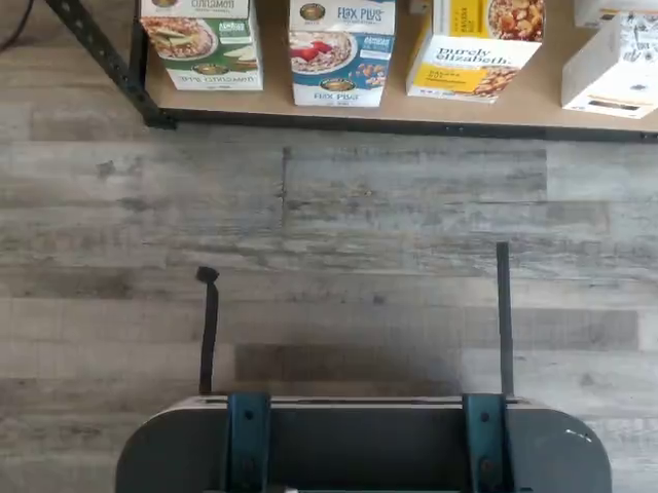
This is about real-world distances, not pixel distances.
* **spatial distance pixel 171,396 to pixel 183,89:** 46.1 centimeters
* **distance camera to pixel 596,161:** 100.6 centimeters
* **depth at pixel 488,282:** 97.7 centimeters
